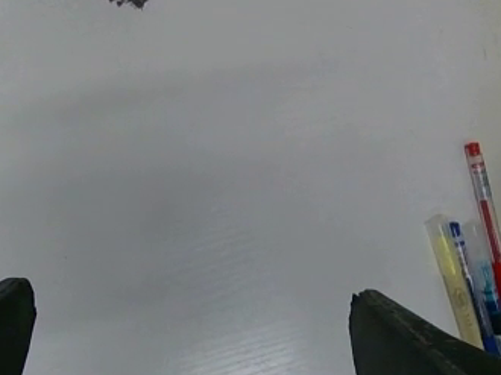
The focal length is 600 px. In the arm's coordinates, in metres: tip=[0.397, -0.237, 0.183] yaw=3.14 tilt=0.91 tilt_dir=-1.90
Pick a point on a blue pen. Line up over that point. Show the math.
Blue pen: pixel (483, 321)
Where the gripper would land: (77, 253)
Error right in the picture ≈ 0.270 m
Error up in the picture ≈ -0.052 m
Picture right, in the arm's axes = (cos(yaw), sin(yaw)) = (cos(3.14), sin(3.14)) = (-1.000, 0.002)
Picture up, in the arm's axes = (-sin(yaw), cos(yaw)) = (-0.002, -1.000)
Move = error right × picture right + error up × picture up = 0.270 × (-1.000, 0.002) + (-0.052) × (-0.002, -1.000) = (-0.270, 0.053) m
New position = tip + move = (0.397, -0.237) + (-0.270, 0.053) = (0.127, -0.184) m
Length of the move = √((-0.270)² + 0.053²) = 0.275 m
Already lined up (within 0.02 m)? 0.275 ≥ 0.02, so no
